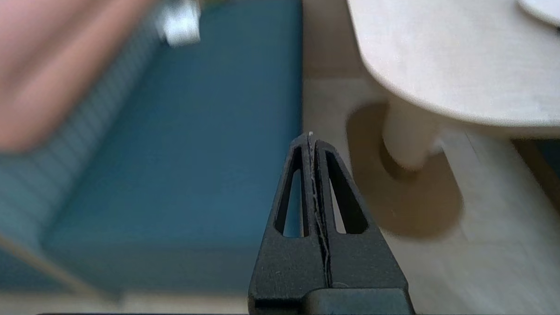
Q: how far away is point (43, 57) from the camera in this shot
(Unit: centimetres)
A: 55.4 cm
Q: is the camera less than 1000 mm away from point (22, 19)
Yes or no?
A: yes
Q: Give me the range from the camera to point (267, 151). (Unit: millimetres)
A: 647 mm
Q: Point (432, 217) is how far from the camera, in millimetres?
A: 1021 mm
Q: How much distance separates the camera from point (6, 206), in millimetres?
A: 472 mm
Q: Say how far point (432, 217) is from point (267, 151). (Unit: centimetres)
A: 69.4 cm
